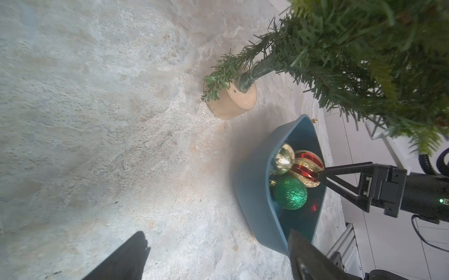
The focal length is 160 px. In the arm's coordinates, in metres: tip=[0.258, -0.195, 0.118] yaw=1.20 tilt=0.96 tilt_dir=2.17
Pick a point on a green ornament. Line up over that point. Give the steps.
Green ornament: at (290, 190)
Going straight down, the gripper lands at: (158, 215)
Gap right in the picture ≈ 0.205 m
Gap up in the picture ≈ 0.026 m
Picture right, in the arm's axes = (cos(yaw), sin(yaw)) = (cos(1.20), sin(1.20)) = (0.362, 0.932)
Picture up, in the arm's axes = (-sin(yaw), cos(yaw)) = (-0.932, 0.362)
Move = gap right × picture right + gap up × picture up = 0.205 × (0.362, 0.932) + 0.026 × (-0.932, 0.362) = (0.050, 0.200) m
Target = tip + move = (0.258, -0.195) + (0.050, 0.200) = (0.308, 0.005) m
Length of the move = √(0.050² + 0.200²) = 0.206 m
Lined up before the move (within 0.02 m)? 0.206 ≥ 0.02, so no
